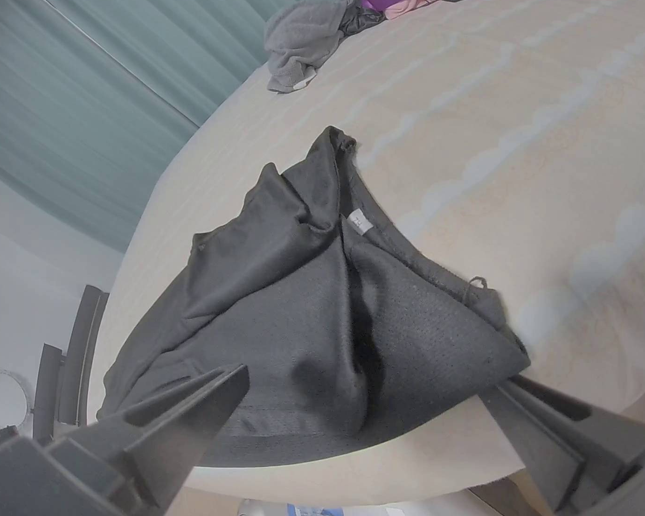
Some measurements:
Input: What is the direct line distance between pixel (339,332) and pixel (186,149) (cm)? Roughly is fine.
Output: 121 centimeters
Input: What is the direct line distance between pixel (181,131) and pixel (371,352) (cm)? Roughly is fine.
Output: 187 centimeters
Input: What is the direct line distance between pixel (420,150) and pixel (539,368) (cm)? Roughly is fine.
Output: 14 centimeters
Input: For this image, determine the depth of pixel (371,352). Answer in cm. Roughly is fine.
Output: 10 centimeters
